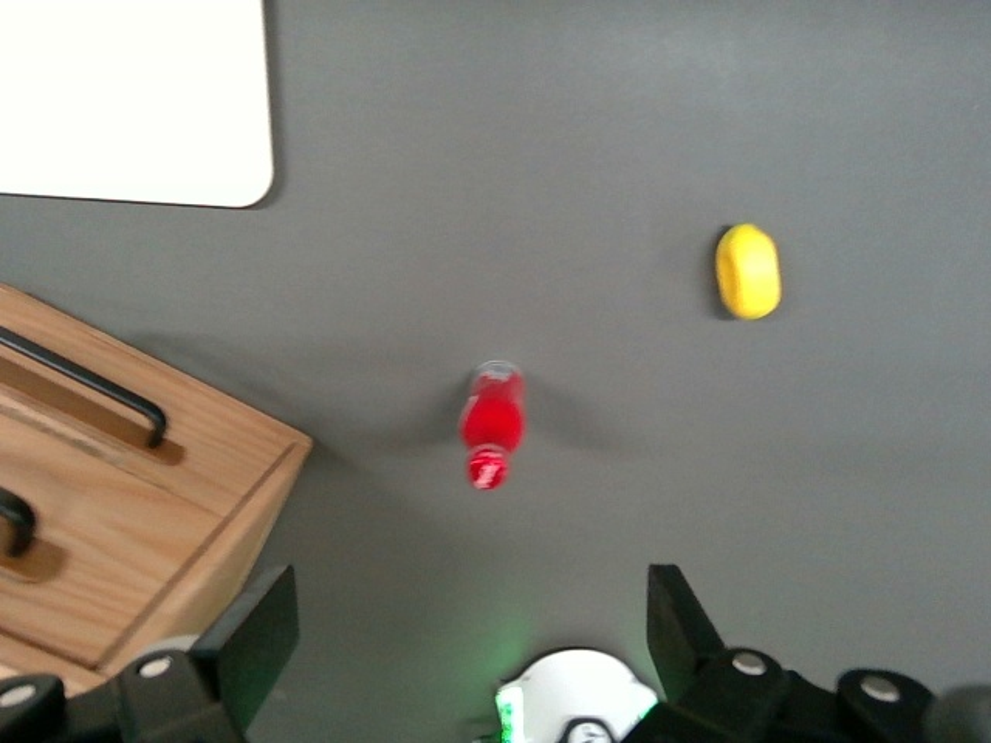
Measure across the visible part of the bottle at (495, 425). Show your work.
True size ~ 5.4 cm
Edge pixels: (460, 425), (524, 425)
Apparent size = 524 - 460 = 64 px
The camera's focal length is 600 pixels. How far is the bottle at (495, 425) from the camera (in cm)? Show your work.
Distance = focal length * true size / apparent size = 600 * 5.4 / 64 = 50.6 cm
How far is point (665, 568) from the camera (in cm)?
12.9
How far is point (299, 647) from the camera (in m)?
0.70
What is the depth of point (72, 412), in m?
0.46
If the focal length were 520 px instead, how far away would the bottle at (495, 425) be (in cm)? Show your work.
Distance = focal length * true size / apparent size = 520 * 5.4 / 64 = 43.9 cm
